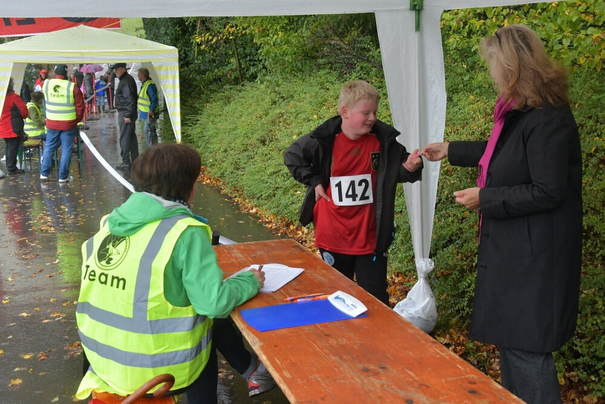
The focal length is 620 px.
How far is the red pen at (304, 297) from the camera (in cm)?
288.5
